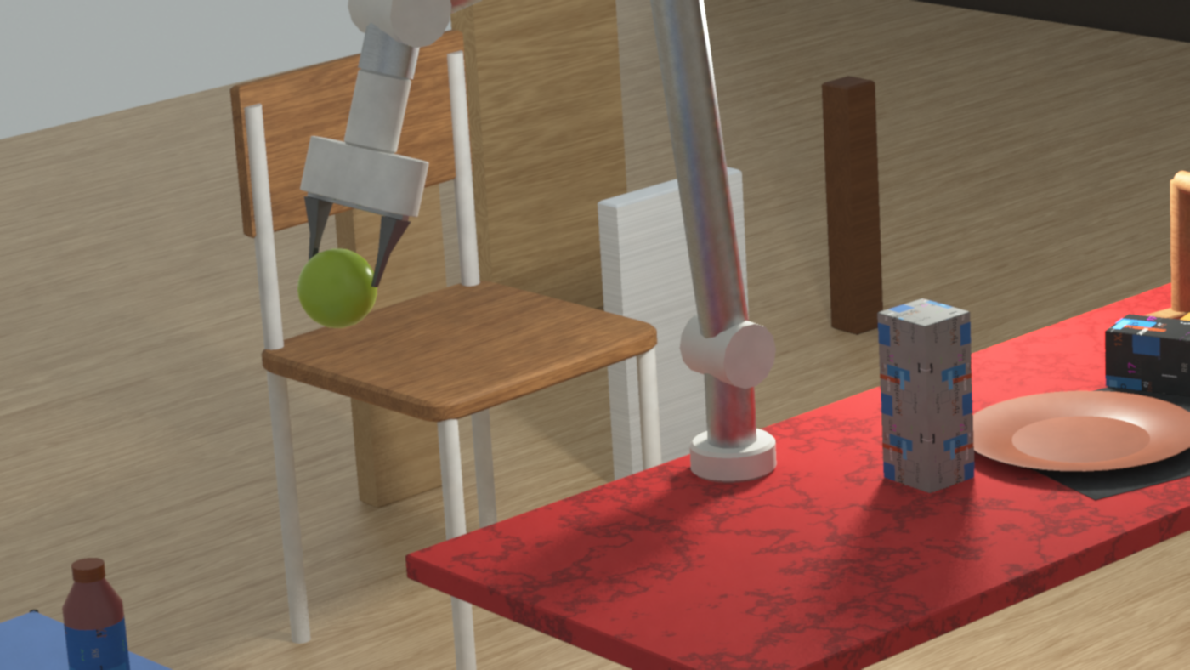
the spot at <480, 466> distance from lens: 5.27 m
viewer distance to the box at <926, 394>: 3.72 m
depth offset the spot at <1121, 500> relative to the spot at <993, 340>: -2.54 m
